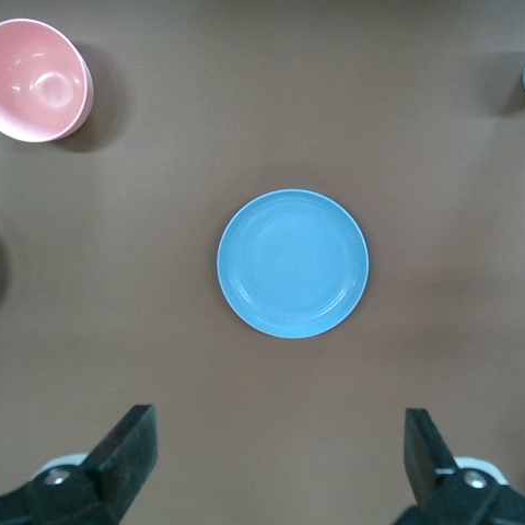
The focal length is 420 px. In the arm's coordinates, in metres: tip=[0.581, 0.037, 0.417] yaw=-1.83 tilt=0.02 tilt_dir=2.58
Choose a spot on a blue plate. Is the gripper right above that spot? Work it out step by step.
Blue plate: pixel (293, 251)
Going straight down, the gripper lands at: (303, 266)
Gap right in the image ~ -0.013 m
Gap up in the image ~ 0.021 m
Image right, in the arm's axes = (cos(yaw), sin(yaw)) = (cos(-1.83), sin(-1.83)) = (-0.256, -0.967)
Image up, in the arm's axes = (-sin(yaw), cos(yaw)) = (0.967, -0.256)
Move = gap right * image right + gap up * image up = -0.013 * (-0.256, -0.967) + 0.021 * (0.967, -0.256) = (0.024, 0.007) m
Goal = tip + move = (0.581, 0.037) + (0.024, 0.007) = (0.605, 0.044) m
Distance to move = sqrt(0.024**2 + 0.007**2) = 0.025 m
Lined up (within 0.02 m)? 0.025 >= 0.02, so no
